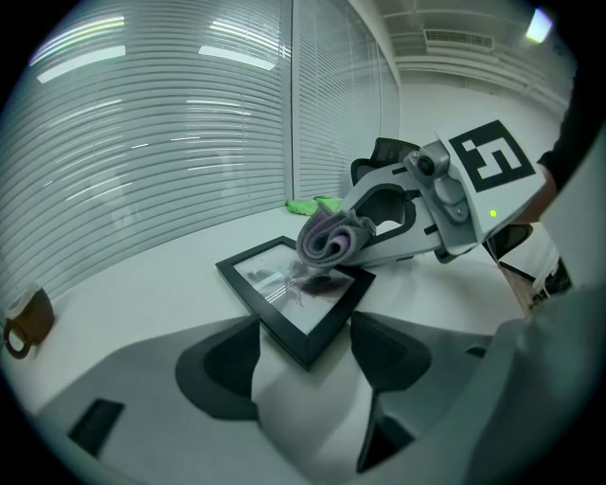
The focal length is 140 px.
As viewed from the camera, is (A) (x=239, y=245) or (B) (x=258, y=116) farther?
(B) (x=258, y=116)

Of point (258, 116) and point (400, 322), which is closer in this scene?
point (400, 322)

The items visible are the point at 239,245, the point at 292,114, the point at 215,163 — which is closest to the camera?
the point at 239,245

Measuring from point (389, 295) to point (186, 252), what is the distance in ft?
1.048

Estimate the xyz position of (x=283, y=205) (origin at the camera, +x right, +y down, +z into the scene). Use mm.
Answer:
(-76, -135, 528)

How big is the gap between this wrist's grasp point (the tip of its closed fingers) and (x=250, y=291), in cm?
6.2

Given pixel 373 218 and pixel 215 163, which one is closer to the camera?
pixel 373 218

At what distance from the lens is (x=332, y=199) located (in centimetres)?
48.5

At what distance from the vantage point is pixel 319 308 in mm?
115

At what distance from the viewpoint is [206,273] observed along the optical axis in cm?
17.0

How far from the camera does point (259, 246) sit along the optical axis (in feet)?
0.658

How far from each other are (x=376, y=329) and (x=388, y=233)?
0.289 ft

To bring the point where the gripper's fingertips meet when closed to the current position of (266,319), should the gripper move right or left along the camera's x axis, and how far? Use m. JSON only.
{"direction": "left", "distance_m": 0.037}

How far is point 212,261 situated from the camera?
0.635ft

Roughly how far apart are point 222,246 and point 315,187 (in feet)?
1.618

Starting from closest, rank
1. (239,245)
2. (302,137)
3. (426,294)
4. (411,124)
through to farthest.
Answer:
(426,294) < (239,245) < (302,137) < (411,124)

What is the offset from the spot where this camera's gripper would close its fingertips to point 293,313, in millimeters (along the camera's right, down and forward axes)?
(-17, 7, 1)

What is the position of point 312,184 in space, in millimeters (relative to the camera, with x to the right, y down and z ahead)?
(40, -243, 588)

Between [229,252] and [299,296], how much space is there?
0.507ft

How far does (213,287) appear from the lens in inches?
5.80

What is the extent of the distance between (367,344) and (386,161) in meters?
0.839

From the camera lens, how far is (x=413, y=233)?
10.6 centimetres

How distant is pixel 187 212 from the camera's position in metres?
0.292

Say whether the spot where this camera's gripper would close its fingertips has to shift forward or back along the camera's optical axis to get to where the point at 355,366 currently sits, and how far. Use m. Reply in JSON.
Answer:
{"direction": "back", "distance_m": 0.031}

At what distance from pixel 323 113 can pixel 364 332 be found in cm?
71.4

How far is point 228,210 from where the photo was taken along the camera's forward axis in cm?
37.9

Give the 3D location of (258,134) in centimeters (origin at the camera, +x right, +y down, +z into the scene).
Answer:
(-13.7, -31.7, 35.9)
